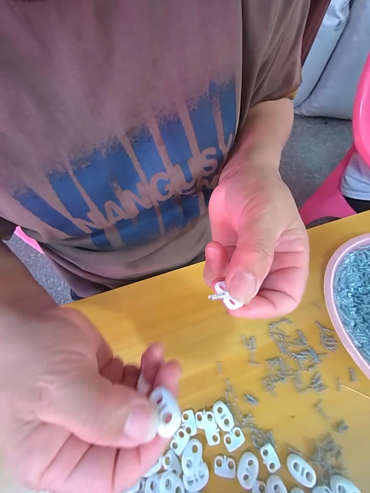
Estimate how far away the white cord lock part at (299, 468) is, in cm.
16.0
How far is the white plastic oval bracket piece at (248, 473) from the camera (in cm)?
16.1
